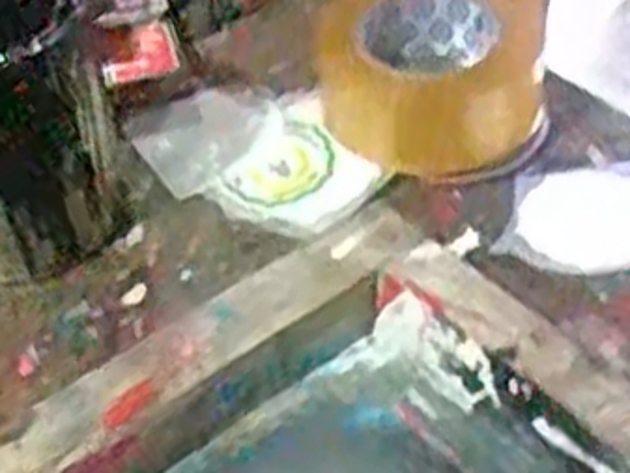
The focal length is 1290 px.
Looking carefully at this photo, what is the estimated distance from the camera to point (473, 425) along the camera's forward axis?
59.2 centimetres

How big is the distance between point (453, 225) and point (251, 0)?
0.22m

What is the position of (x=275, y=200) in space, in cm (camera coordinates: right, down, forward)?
(-2.1, -1.9, 70.4)

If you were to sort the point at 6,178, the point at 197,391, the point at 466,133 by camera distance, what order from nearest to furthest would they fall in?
the point at 197,391
the point at 6,178
the point at 466,133

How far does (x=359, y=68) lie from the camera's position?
2.371 ft

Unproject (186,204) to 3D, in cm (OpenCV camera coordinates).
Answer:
(-7.0, -1.7, 70.1)

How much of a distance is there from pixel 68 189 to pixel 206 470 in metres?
0.17

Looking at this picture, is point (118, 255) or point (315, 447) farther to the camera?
point (118, 255)

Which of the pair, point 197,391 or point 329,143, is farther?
point 329,143

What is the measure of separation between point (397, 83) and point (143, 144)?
0.14 m

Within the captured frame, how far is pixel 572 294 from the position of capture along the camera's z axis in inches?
25.77

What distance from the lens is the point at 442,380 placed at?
59.9 cm

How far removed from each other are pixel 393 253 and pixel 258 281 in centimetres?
6.8

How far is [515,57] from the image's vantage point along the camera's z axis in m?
0.69

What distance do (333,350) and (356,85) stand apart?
17.5cm

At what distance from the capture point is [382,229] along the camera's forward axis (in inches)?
24.35

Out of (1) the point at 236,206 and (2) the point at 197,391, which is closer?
(2) the point at 197,391

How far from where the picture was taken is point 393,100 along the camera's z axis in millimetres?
711

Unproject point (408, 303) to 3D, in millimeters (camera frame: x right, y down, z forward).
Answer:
(43, 31, 606)

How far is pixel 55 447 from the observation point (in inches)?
20.51

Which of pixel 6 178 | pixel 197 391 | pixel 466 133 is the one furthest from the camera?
pixel 466 133

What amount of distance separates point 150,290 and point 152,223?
1.69 inches

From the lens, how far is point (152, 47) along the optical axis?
77.1 centimetres
